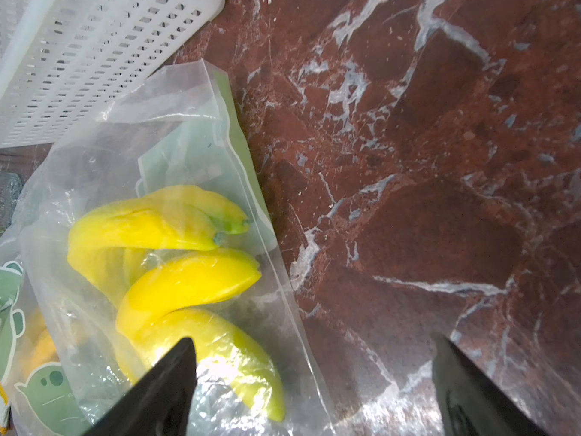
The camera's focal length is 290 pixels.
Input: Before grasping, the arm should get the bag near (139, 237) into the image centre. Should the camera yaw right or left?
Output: Left
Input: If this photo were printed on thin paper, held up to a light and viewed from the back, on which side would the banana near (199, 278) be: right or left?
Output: Right
